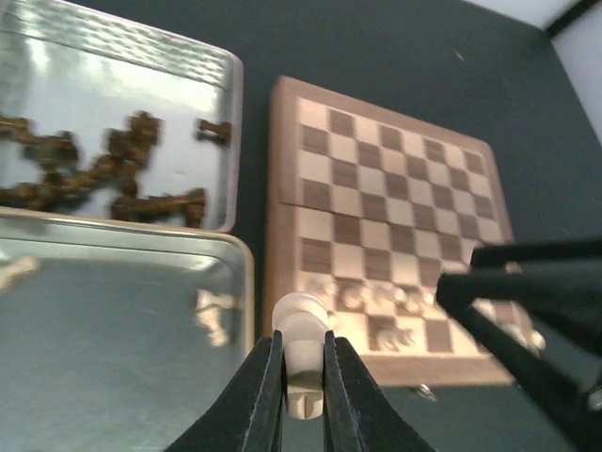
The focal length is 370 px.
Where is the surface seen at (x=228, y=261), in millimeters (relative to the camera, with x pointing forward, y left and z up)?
(289, 58, -26)

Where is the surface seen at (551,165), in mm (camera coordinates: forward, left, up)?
(566, -387, 98)

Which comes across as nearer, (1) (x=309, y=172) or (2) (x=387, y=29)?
(1) (x=309, y=172)

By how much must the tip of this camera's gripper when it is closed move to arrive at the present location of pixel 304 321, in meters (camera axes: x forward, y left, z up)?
(0.003, 0.000, 0.008)

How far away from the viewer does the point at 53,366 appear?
0.762ft

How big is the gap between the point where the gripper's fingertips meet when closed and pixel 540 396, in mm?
92

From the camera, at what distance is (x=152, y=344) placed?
259 millimetres

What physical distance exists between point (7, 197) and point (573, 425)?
32.3 cm

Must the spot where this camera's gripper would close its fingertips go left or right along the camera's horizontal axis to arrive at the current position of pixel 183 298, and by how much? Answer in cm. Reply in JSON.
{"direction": "left", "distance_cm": 9.0}

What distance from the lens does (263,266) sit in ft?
1.034

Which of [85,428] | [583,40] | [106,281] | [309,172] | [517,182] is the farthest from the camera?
[583,40]

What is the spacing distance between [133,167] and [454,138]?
363 millimetres

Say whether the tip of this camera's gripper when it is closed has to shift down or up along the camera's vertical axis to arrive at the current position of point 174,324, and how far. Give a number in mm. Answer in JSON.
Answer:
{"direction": "down", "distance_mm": 37}

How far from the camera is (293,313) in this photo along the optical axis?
106mm

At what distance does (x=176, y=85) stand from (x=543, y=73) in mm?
665

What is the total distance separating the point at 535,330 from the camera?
1.384 ft

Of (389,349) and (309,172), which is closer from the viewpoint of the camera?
(389,349)

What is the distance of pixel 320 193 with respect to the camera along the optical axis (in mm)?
335

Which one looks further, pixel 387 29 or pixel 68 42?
pixel 387 29

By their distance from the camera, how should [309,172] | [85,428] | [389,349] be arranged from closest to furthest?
1. [85,428]
2. [389,349]
3. [309,172]

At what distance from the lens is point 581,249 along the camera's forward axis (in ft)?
0.510

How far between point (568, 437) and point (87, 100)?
14.42 inches

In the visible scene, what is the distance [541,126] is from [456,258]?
37.5cm

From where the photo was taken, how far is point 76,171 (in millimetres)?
260

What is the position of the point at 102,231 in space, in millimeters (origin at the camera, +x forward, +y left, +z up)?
(238, 130, -2)

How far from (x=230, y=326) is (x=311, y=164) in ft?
0.526

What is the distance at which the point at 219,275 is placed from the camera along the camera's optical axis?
0.294 meters
